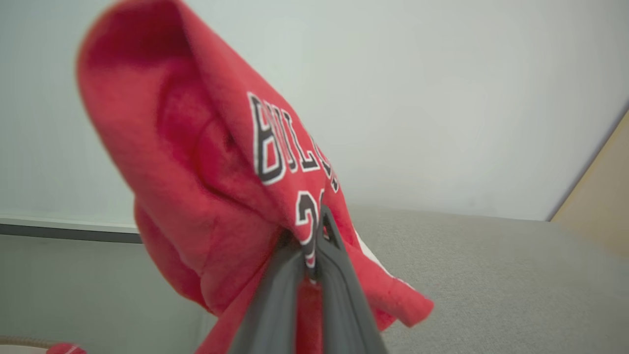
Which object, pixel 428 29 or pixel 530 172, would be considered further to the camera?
pixel 530 172

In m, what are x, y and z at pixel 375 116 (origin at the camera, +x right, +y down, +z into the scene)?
(0.174, -0.227, 0.675)

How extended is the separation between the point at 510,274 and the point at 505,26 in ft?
2.142

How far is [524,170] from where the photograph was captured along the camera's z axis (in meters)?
0.851

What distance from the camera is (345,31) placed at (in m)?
0.565

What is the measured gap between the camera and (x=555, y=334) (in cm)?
29.1

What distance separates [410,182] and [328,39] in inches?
19.40

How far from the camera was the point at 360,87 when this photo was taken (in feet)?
2.076

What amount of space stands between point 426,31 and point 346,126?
0.304 metres

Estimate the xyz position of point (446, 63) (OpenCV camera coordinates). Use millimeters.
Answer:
(360, -362, 635)

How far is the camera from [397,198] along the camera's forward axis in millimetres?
823

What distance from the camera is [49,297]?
55.5 centimetres

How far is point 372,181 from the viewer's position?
777 millimetres

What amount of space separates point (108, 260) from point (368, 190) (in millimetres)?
827

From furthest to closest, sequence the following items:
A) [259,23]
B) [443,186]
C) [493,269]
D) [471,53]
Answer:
[443,186]
[471,53]
[259,23]
[493,269]

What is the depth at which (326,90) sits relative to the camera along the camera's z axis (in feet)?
2.043

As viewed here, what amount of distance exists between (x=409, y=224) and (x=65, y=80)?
32.45 inches

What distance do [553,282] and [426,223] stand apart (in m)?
0.227

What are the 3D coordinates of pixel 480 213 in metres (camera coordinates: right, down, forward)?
(0.640, 0.064, 0.909)

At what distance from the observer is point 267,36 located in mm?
544

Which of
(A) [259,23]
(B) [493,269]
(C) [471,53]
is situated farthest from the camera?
(C) [471,53]

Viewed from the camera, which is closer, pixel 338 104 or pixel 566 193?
pixel 338 104

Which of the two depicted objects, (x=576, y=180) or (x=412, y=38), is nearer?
(x=412, y=38)
